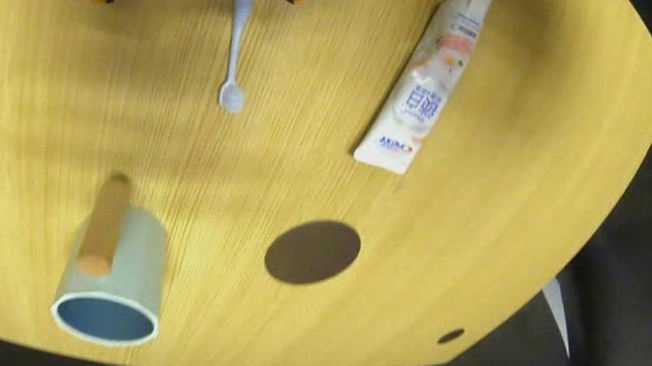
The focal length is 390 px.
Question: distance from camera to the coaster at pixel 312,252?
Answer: 353 millimeters

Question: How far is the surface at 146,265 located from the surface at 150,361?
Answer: 312 millimeters

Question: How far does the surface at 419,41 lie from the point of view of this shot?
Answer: 242 millimeters

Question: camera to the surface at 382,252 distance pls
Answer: 384 millimeters

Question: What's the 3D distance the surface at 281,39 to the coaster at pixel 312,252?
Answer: 222 millimeters

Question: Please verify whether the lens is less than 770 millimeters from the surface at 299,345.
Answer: Yes

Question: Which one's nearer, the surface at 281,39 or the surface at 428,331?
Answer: The surface at 281,39

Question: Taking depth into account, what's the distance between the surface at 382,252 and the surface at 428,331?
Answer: 302 millimeters

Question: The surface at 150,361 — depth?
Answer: 439 millimeters

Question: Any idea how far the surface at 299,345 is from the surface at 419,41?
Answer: 445 millimeters

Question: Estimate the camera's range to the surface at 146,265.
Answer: 247 millimeters

